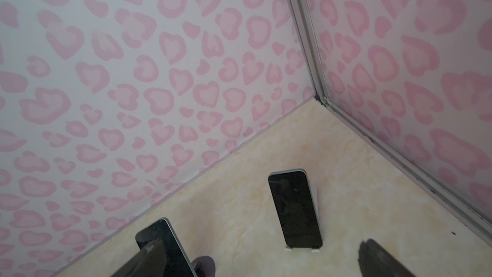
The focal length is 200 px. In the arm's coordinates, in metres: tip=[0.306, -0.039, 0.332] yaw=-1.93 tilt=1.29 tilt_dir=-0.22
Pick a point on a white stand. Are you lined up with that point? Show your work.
White stand: pixel (316, 249)
Going straight down, the gripper lands: below the image
Gap right in the image ≈ -0.035 m
Gap up in the image ≈ 0.097 m
Image right, in the arm's axes = (cos(yaw), sin(yaw)) = (cos(-1.93), sin(-1.93)) = (-0.352, -0.936)
Image up, in the arm's axes = (-sin(yaw), cos(yaw)) = (0.936, -0.352)
Move = gap right × image right + gap up × image up = -0.035 × (-0.352, -0.936) + 0.097 × (0.936, -0.352) = (0.103, -0.001) m
Target = tip + move = (0.306, -0.039) + (0.103, -0.001) = (0.409, -0.040) m
Distance to move = √(0.103² + (-0.001)²) = 0.103 m
Lined up (within 0.02 m)? 0.103 ≥ 0.02, so no
